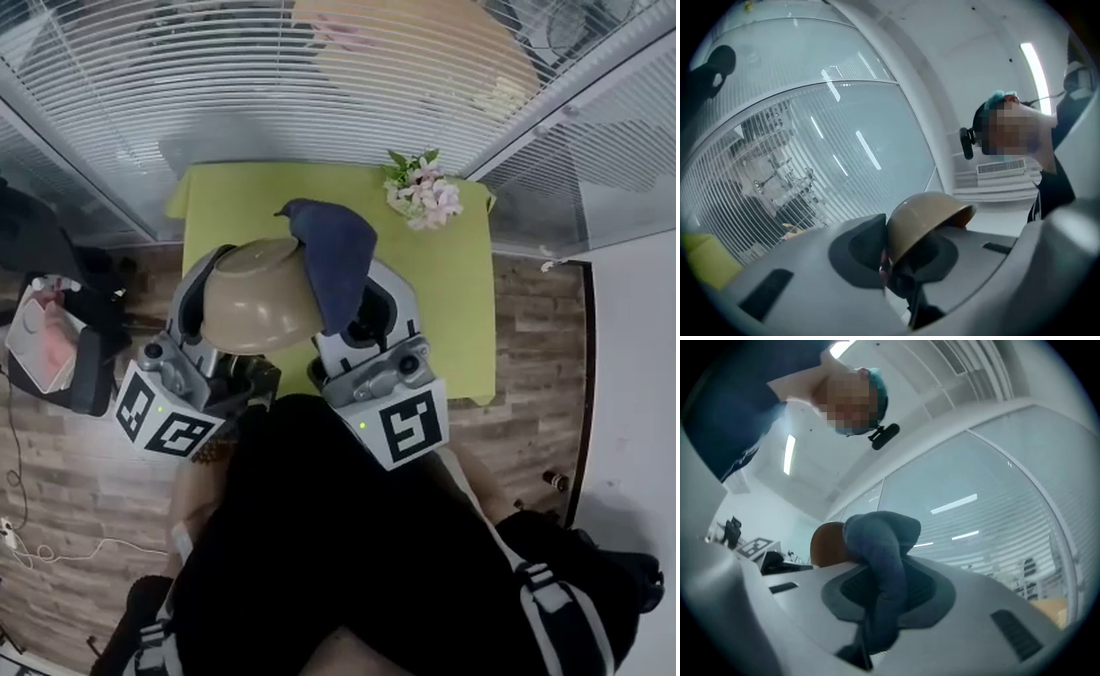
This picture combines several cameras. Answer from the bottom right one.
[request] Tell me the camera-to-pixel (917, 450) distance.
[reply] 989 mm
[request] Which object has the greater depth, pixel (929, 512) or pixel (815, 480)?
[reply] pixel (815, 480)
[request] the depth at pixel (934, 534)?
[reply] 459 mm
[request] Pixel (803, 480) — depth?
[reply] 2452 mm
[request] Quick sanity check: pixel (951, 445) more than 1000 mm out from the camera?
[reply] no
